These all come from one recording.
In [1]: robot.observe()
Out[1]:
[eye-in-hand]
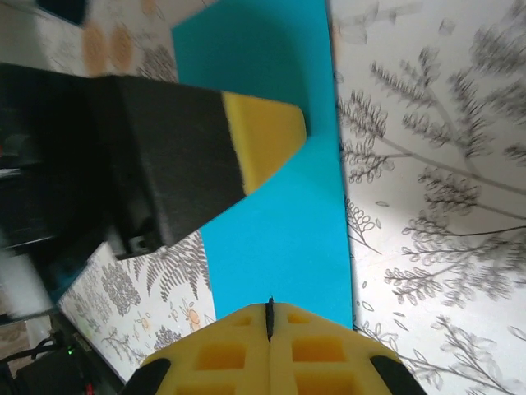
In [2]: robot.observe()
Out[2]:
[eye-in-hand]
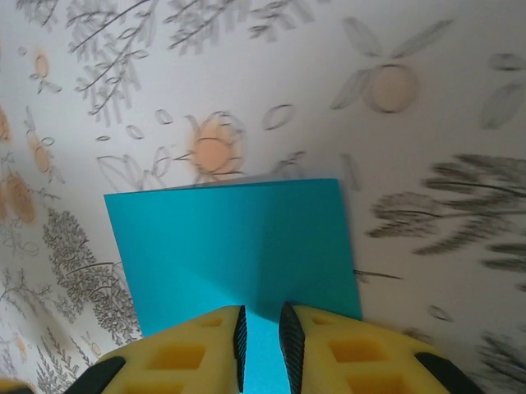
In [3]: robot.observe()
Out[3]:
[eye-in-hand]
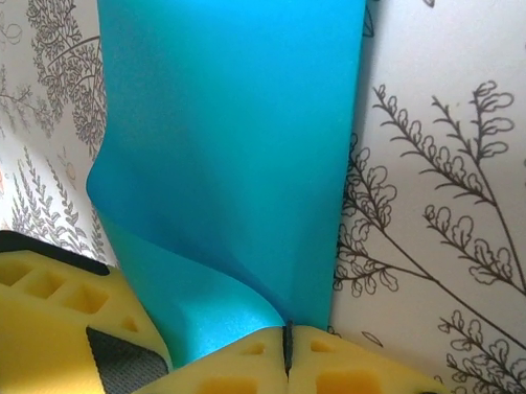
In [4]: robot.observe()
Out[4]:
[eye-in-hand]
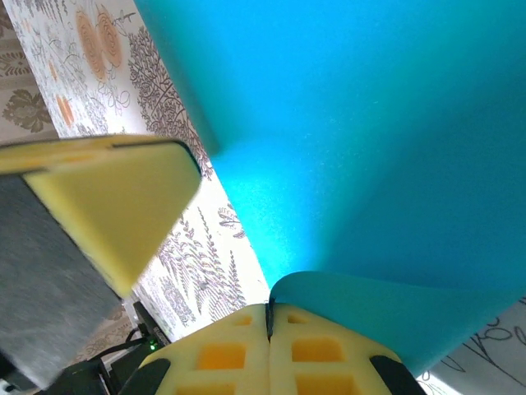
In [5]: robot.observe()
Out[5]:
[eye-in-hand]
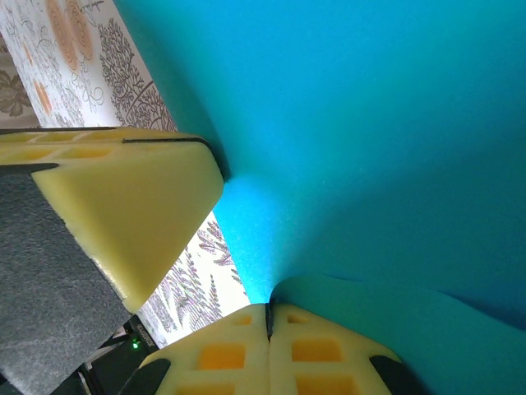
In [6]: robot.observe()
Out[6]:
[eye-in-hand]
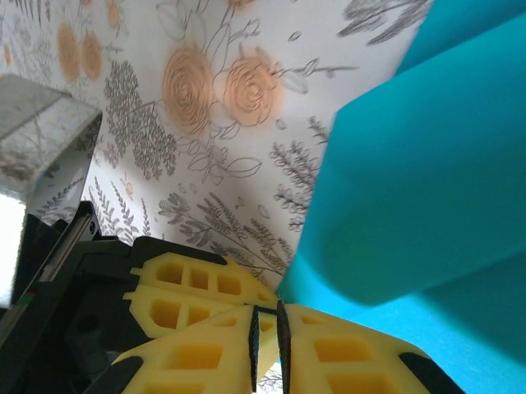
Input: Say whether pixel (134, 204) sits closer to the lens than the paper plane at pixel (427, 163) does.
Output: no
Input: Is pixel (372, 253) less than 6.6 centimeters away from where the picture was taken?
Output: no
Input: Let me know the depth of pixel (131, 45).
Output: 17.5 centimeters
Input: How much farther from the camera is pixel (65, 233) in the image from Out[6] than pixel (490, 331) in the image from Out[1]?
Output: 2.6 centimeters
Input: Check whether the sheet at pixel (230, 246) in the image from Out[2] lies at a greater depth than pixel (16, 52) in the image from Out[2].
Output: no
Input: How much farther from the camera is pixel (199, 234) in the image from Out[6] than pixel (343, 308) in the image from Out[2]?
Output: 8.8 centimeters
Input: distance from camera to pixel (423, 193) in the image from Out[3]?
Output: 6.8 centimeters
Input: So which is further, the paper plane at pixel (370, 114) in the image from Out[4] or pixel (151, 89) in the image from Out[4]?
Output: pixel (151, 89) in the image from Out[4]
